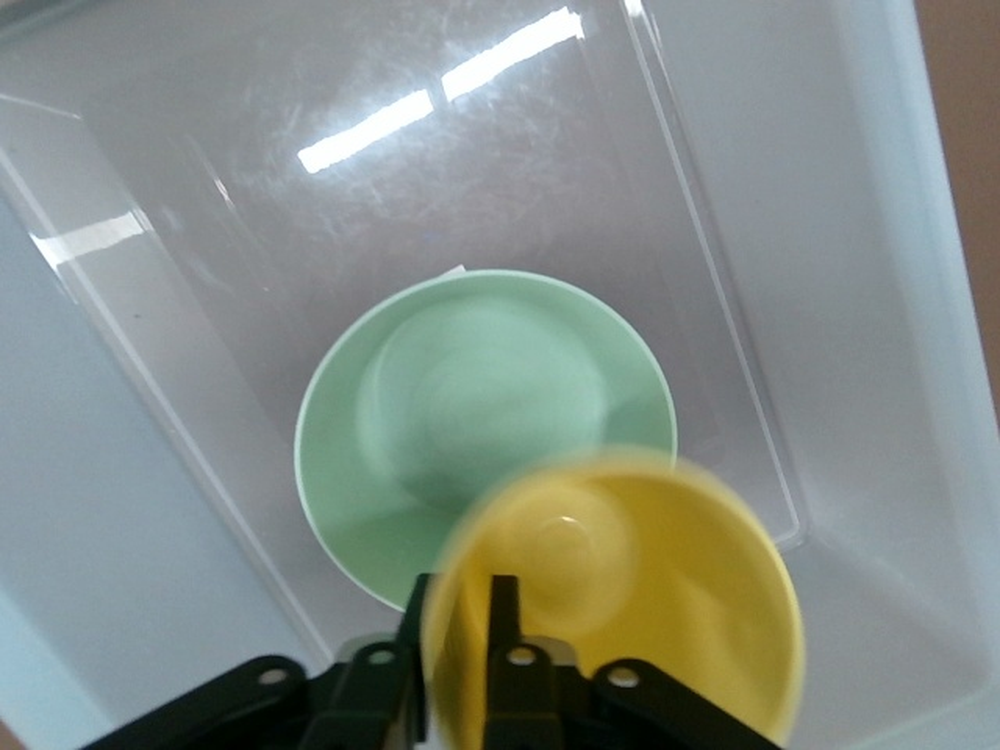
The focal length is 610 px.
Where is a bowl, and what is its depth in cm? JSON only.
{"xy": [469, 407], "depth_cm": 23.3}
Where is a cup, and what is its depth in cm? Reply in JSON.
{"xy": [641, 611], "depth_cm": 18.7}
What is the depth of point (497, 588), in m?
0.152
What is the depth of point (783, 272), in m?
0.232
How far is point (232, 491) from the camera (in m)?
0.232
